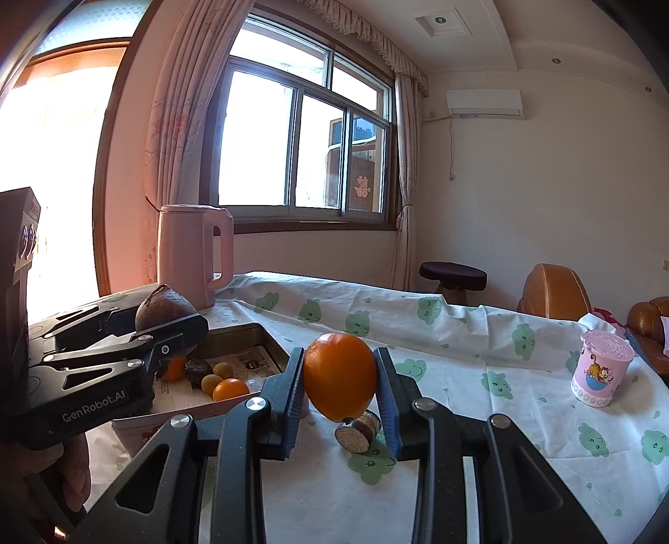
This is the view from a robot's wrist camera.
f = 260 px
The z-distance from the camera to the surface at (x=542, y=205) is 1659 mm.
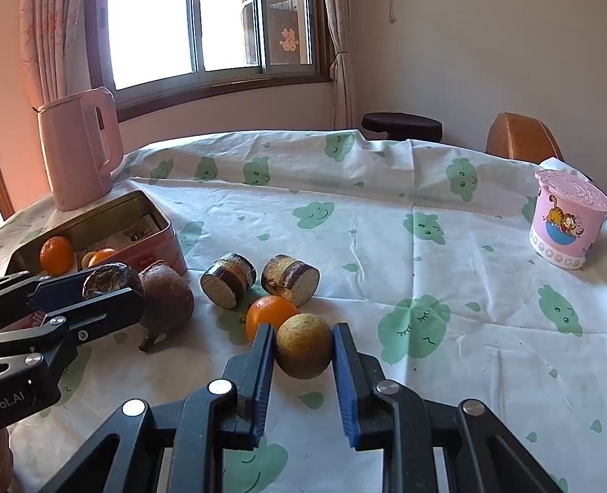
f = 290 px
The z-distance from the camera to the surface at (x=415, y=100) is 2061 mm.
